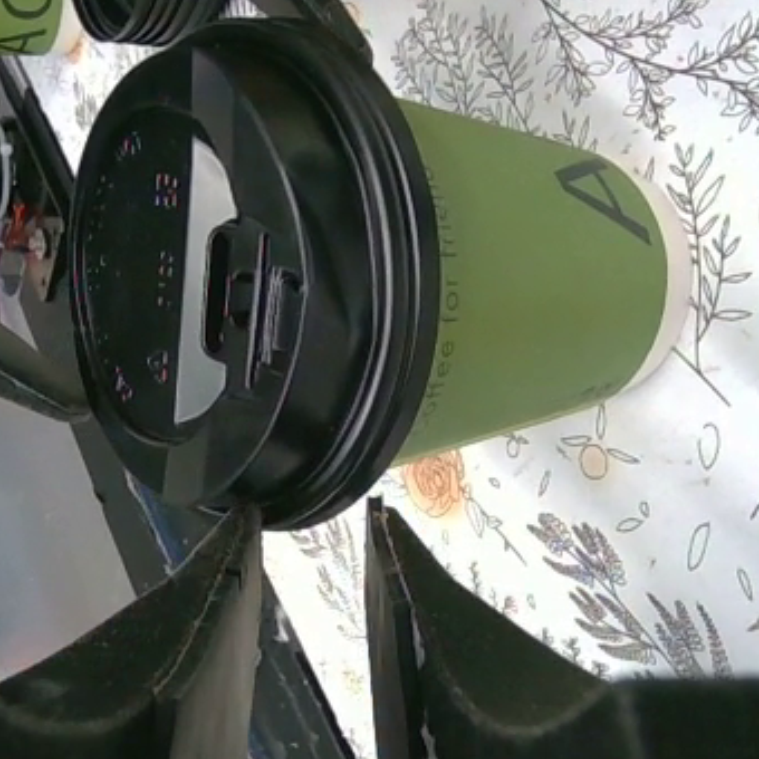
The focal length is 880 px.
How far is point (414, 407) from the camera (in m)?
0.136
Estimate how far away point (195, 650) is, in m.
0.087
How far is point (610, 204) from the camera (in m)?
0.185
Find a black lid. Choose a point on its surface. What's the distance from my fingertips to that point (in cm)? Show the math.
Where the fingertips would meet: pixel (311, 526), depth ≈ 14.9 cm
Black lid: pixel (257, 235), depth ≈ 13.3 cm
Ahead = object depth - fingertip depth = 13.3 - 14.9 = -1.6 cm
Right of the fingertips ≈ -0.8 cm
Down from the fingertips ≈ -4.6 cm
Distance = √(ahead² + right² + down²) = √((-1.6)² + (-0.8)² + (-4.6)²) = 4.9 cm
